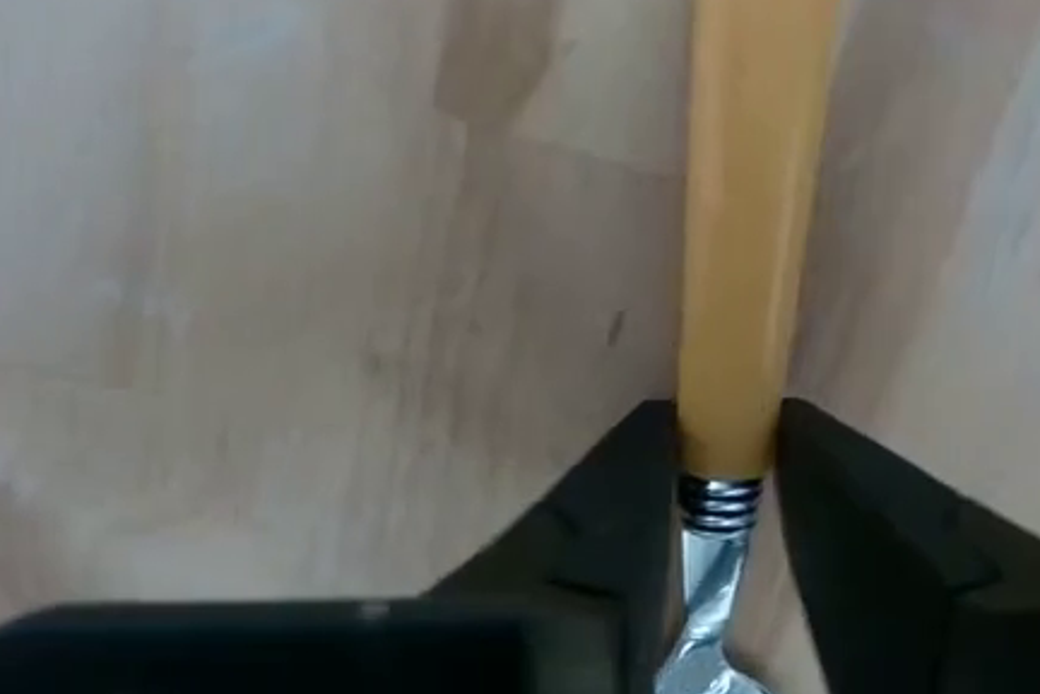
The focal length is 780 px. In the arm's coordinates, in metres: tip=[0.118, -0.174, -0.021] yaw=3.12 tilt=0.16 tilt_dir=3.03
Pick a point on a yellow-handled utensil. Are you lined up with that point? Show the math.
Yellow-handled utensil: at (761, 136)
Going straight down, the gripper lands at: (711, 425)
Offset right in the image ≈ 0.001 m
Offset up in the image ≈ 0.043 m
Image right, in the arm's axes = (cos(yaw), sin(yaw)) = (cos(3.12), sin(3.12)) = (-1.000, 0.022)
Image up, in the arm's axes = (-sin(yaw), cos(yaw)) = (-0.022, -1.000)
Move = offset right · image right + offset up · image up = 0.001 · (-1.000, 0.022) + 0.043 · (-0.022, -1.000) = (-0.002, -0.043) m
Target = tip + move = (0.118, -0.174) + (-0.002, -0.043) = (0.116, -0.217) m
Distance to move = √((-0.002)² + (-0.043)²) = 0.043 m
Lined up (within 0.02 m)? 0.043 ≥ 0.02, so no
